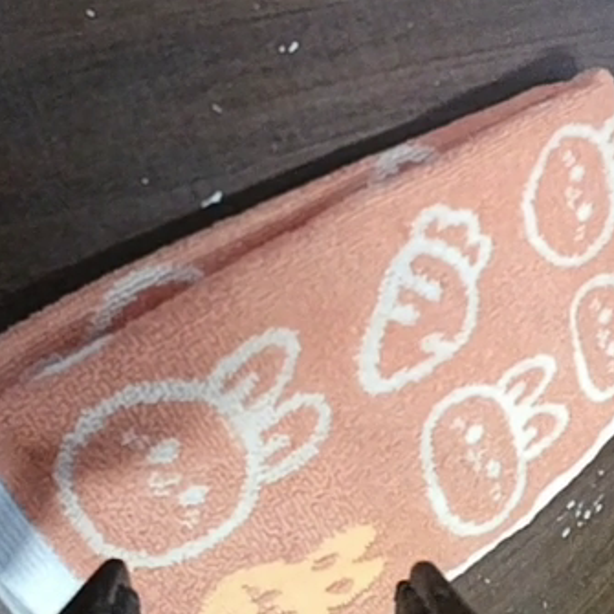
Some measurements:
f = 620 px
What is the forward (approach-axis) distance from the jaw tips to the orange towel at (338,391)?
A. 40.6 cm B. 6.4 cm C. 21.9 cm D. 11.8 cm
B
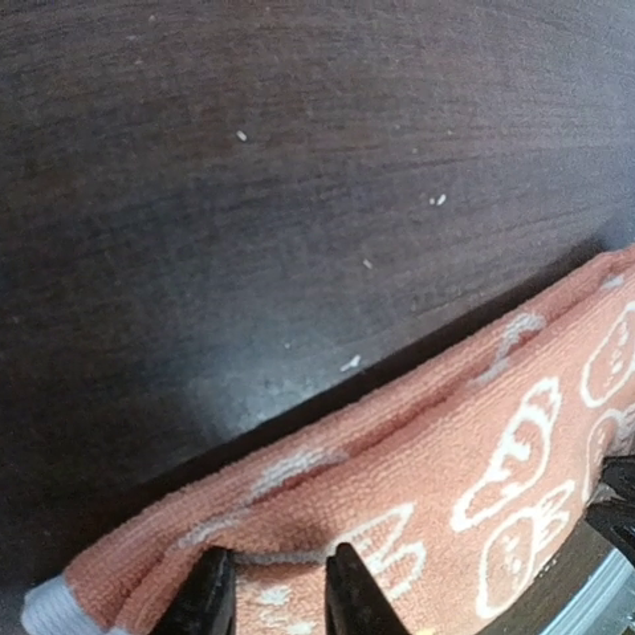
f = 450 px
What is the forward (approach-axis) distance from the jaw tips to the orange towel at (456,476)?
2.2 cm
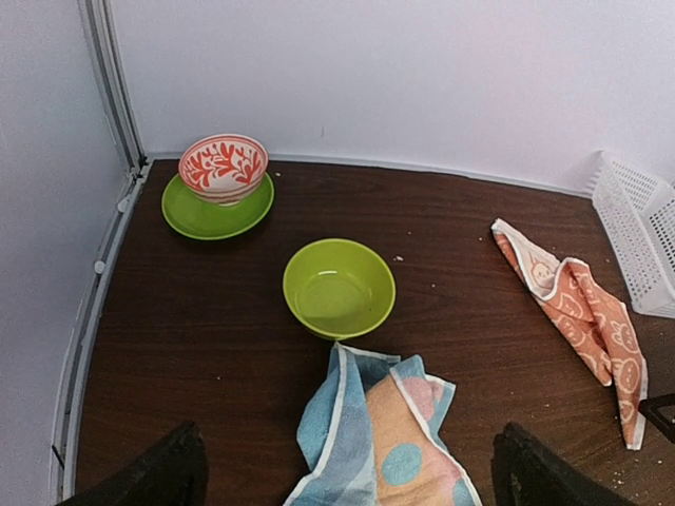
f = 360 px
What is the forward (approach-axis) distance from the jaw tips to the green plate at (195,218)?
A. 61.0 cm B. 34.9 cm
B
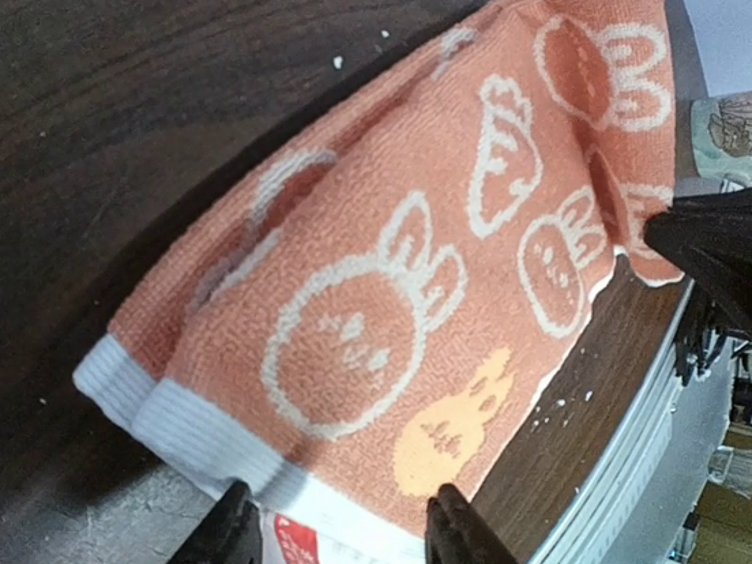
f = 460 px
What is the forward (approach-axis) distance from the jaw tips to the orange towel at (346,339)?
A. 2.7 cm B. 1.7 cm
A
